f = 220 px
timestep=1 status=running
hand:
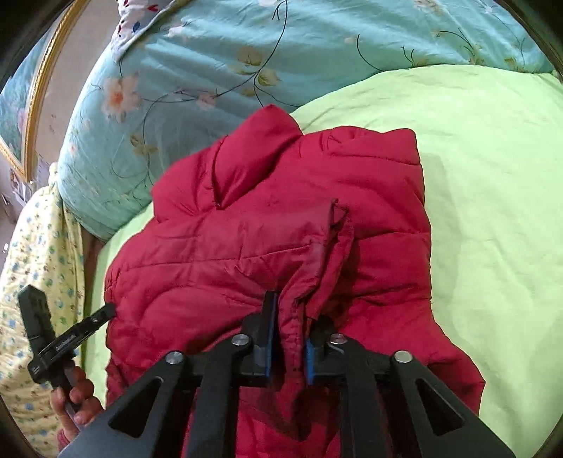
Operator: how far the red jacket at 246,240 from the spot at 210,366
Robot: 8 centimetres
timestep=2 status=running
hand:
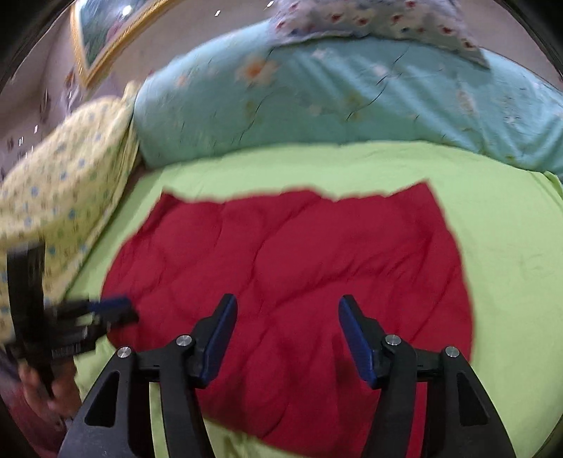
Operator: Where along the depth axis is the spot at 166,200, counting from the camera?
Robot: 35 centimetres
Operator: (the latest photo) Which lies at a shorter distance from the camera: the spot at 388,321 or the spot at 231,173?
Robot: The spot at 388,321
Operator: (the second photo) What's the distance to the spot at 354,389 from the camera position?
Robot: 12 centimetres
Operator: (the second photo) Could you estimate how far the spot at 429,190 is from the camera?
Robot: 22 centimetres
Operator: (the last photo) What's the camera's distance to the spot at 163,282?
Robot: 23 centimetres
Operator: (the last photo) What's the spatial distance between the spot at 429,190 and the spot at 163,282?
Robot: 35 centimetres
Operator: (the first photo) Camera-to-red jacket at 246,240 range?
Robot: 13 centimetres
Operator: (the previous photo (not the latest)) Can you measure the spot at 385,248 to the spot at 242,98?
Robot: 30 centimetres
